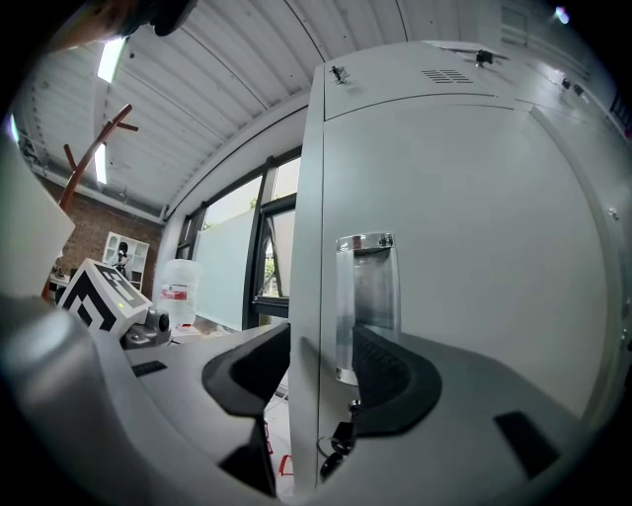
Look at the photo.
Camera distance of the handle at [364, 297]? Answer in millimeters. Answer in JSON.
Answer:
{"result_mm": 103}
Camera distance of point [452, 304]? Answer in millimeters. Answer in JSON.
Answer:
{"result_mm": 78}
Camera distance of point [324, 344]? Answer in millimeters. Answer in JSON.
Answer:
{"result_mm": 99}
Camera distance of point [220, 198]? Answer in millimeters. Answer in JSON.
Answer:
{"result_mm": 2010}
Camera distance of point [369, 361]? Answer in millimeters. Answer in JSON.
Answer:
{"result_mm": 71}
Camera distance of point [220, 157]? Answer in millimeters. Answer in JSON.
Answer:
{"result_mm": 1484}
